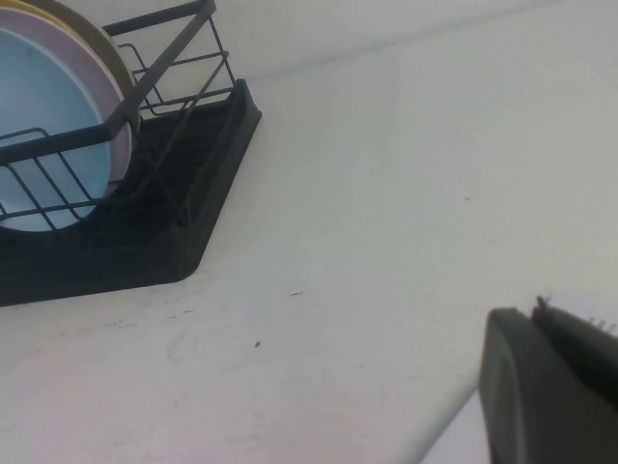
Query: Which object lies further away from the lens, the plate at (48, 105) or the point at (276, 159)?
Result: the point at (276, 159)
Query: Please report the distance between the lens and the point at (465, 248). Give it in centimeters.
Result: 37.7cm
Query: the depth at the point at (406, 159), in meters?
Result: 0.493m
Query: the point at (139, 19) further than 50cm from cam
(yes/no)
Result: yes
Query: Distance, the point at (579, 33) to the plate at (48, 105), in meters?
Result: 0.514m
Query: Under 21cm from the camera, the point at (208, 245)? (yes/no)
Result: no
